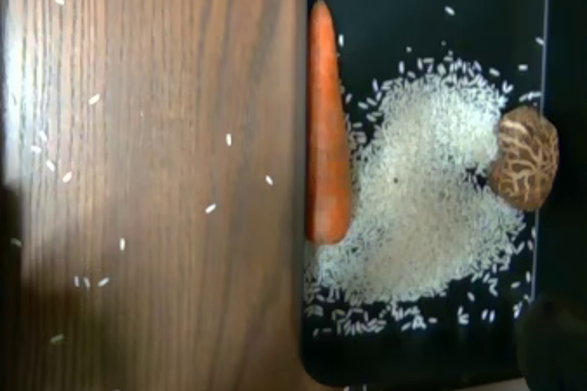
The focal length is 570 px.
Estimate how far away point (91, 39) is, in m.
0.30
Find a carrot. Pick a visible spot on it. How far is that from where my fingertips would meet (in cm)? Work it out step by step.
Where the fingertips would meet: at (249, 328), depth ≈ 9.5 cm
Carrot: at (329, 146), depth ≈ 31.1 cm
Forward = object depth - fingertip depth = 31.1 - 9.5 = 21.6 cm
Right of the fingertips ≈ 4.2 cm
Down from the fingertips ≈ -2.4 cm
Straight-line distance = √(forward² + right² + down²) = √(21.6² + 4.2² + (-2.4)²) = 22.1 cm
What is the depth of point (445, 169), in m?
0.35
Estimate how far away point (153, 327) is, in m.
0.32
